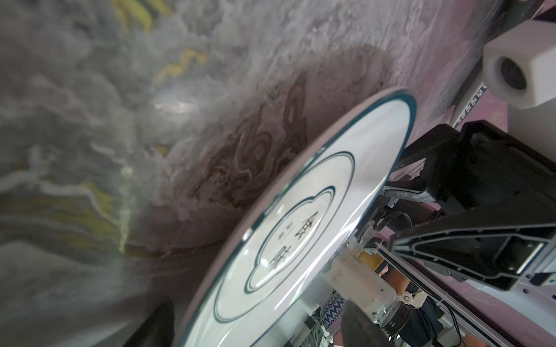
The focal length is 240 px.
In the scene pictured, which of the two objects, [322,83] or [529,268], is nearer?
[322,83]

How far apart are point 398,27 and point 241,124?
0.088m

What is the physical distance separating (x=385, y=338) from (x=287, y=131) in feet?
0.229

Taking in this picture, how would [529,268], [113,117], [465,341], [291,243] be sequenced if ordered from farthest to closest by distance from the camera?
1. [465,341]
2. [529,268]
3. [291,243]
4. [113,117]

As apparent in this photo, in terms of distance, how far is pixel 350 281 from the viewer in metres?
0.338

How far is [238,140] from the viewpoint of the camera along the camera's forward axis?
71 mm

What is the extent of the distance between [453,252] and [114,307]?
7.96 inches

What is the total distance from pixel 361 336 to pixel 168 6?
0.316ft

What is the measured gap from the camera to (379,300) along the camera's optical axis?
1.060ft

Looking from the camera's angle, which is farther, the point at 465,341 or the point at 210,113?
the point at 465,341

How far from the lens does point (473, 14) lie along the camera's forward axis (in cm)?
19.3

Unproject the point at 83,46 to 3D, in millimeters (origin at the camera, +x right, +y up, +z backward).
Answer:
(-29, 18, -34)

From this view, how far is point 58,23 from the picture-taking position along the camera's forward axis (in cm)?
3.0

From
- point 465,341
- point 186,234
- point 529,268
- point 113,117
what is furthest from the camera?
point 465,341

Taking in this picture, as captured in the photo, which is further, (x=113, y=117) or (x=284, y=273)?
(x=284, y=273)

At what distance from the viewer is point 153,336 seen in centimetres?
7.4

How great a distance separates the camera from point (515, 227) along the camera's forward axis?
5.67 inches

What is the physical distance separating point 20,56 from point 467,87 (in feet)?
1.585

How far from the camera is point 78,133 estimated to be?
39 mm

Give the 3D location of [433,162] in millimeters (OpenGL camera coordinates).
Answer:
(124, 8, -206)

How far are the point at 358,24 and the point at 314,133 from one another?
0.129 feet

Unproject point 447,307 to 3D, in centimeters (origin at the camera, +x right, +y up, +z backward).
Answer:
(45.2, -34.0, -68.4)

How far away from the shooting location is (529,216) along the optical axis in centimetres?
14.3
